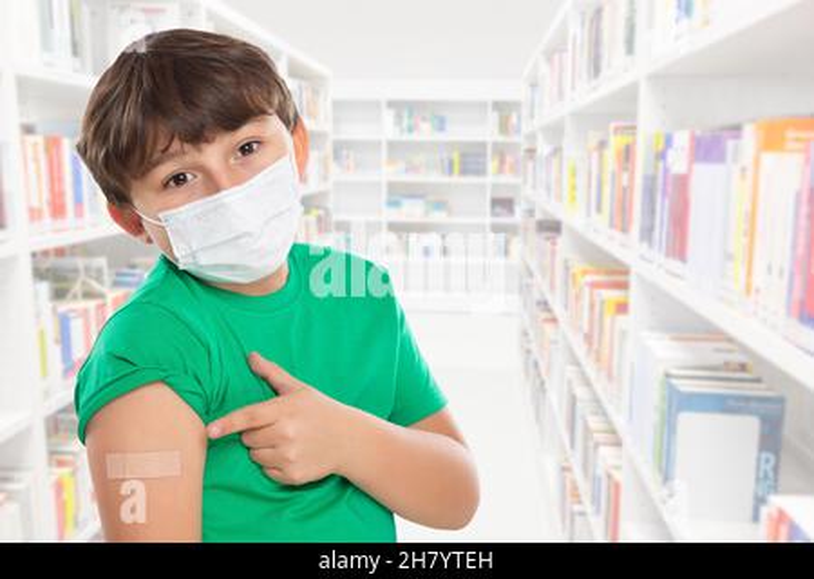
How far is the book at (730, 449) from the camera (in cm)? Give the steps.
Edges: (723, 381), (724, 521)
True size ≈ 21.6 cm
Size in pixels = √((724 - 723)² + (521 - 381)²) = 140 px
Focal length ≈ 670 px
Distance = focal length × true size / size in pixels = 670 × 21.6 / 140 = 103.4 cm
